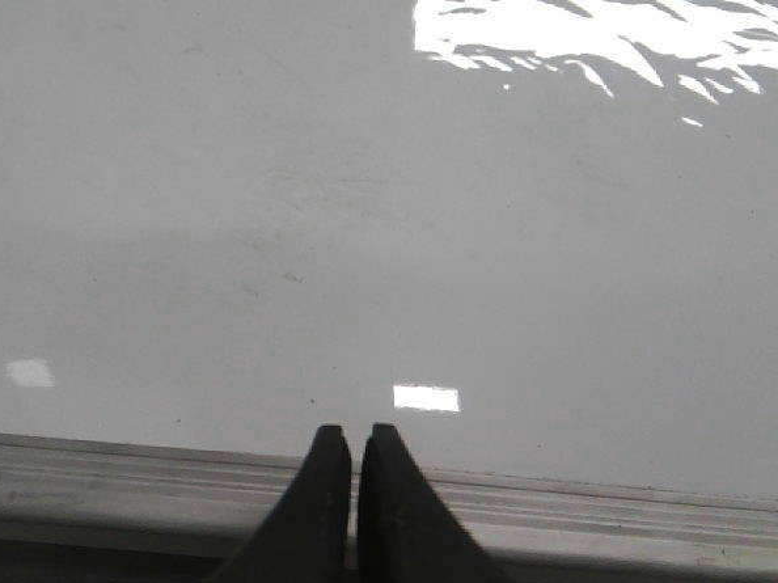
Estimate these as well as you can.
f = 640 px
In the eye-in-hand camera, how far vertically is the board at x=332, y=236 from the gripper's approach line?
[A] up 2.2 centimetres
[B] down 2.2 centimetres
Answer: [A] up 2.2 centimetres
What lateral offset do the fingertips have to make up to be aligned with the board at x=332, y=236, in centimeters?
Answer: Left 0.6 centimetres.
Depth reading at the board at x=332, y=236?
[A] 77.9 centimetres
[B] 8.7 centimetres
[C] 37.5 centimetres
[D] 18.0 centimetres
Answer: [D] 18.0 centimetres
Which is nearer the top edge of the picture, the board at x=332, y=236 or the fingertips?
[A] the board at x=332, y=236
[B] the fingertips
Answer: [A] the board at x=332, y=236
